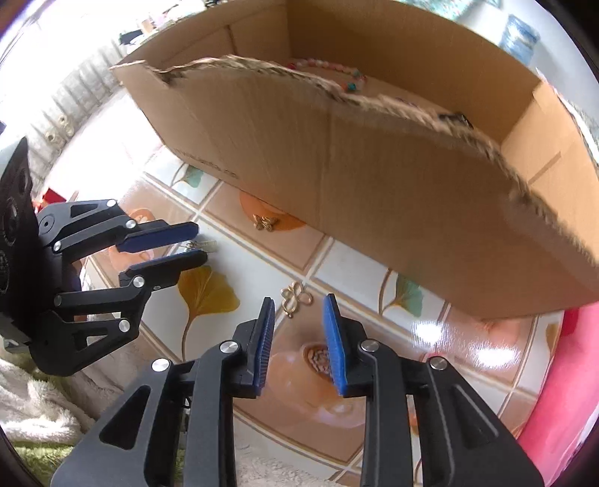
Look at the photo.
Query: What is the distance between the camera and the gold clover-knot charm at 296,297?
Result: 16.6 centimetres
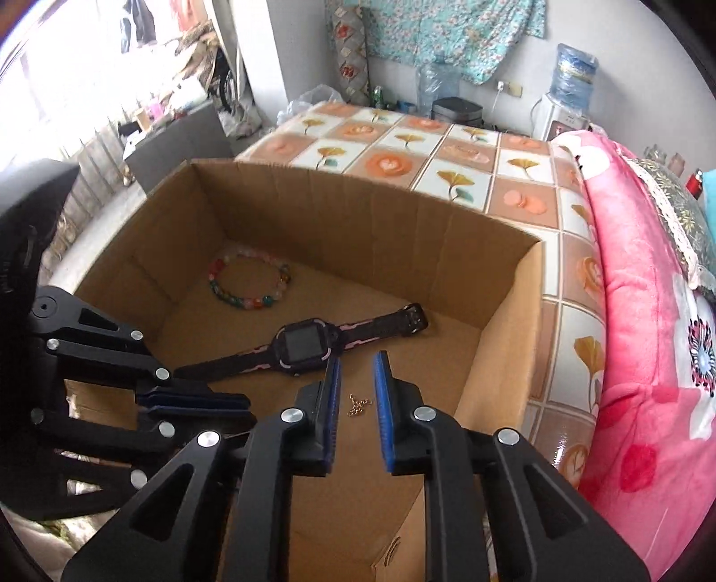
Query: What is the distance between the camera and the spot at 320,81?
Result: 137.8 centimetres
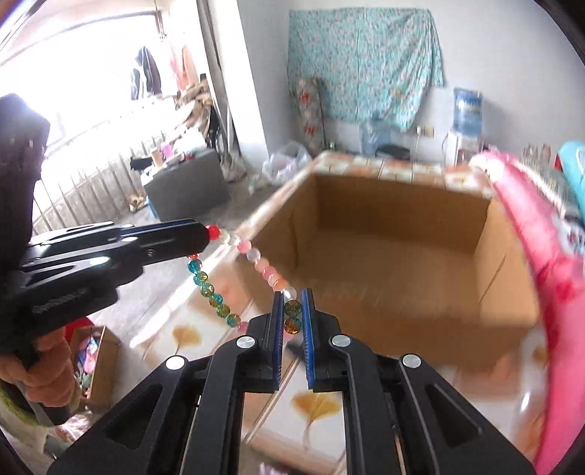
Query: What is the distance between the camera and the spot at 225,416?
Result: 4.3 centimetres
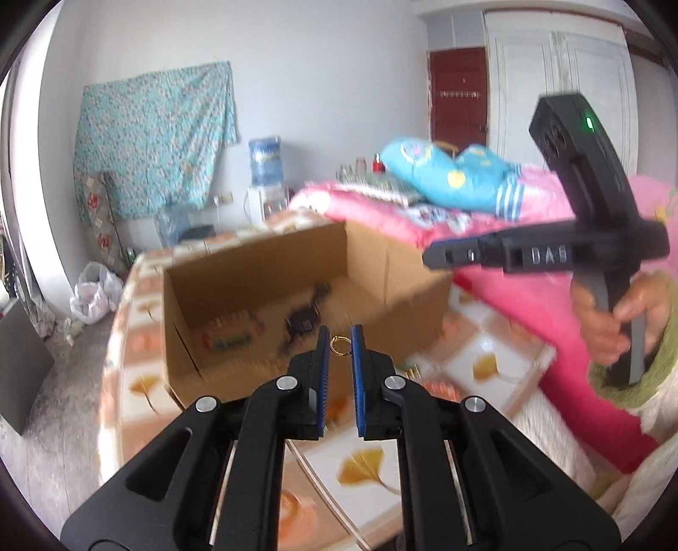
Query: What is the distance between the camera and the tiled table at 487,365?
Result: 27.9 centimetres
